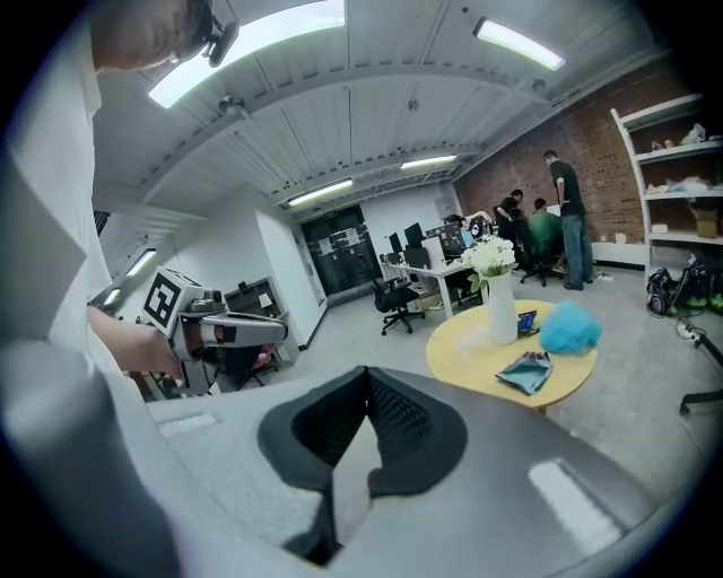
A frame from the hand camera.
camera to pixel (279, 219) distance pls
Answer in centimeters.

About 324.3 centimeters

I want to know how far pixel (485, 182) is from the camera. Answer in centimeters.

About 346.1 centimeters

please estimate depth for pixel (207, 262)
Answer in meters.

About 2.287 meters

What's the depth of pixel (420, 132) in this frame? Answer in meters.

About 2.320 meters

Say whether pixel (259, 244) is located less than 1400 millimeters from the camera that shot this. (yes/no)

No

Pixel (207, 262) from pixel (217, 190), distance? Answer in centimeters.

About 121.4 centimeters

